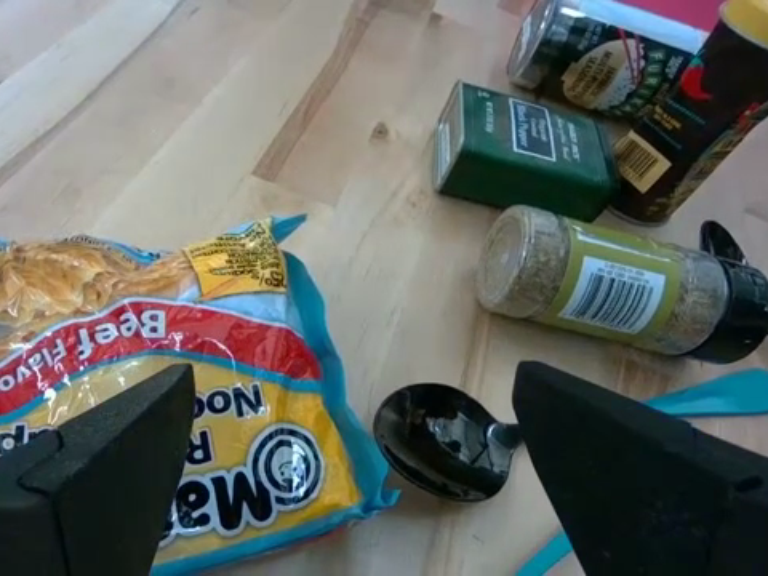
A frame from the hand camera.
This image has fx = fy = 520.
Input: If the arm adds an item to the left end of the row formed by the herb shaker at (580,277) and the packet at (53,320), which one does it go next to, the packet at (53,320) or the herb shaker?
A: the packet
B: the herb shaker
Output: A: the packet
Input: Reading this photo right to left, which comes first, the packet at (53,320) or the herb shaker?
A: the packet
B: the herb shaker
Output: B: the herb shaker
